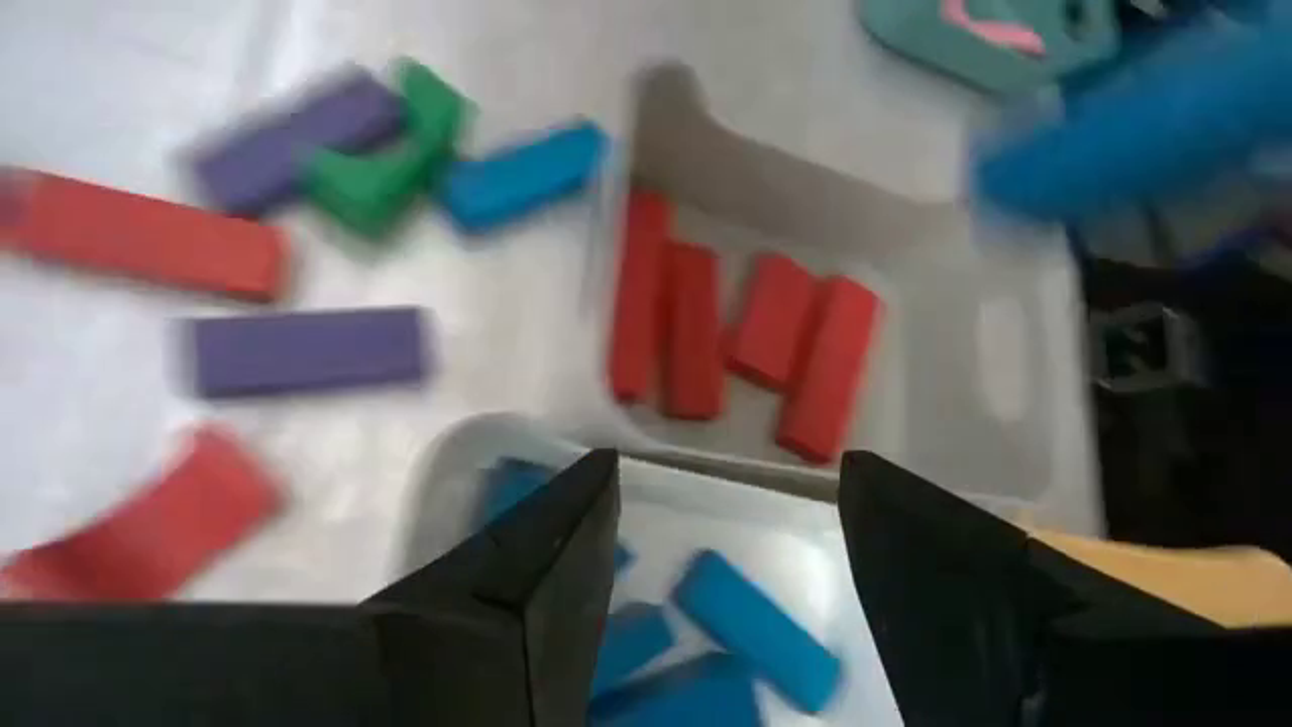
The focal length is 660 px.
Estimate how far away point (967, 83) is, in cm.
42.2
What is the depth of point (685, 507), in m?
0.27
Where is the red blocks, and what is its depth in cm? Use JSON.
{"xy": [737, 344], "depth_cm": 28.2}
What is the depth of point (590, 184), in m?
0.29
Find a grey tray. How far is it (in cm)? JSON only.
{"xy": [970, 364], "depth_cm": 29.4}
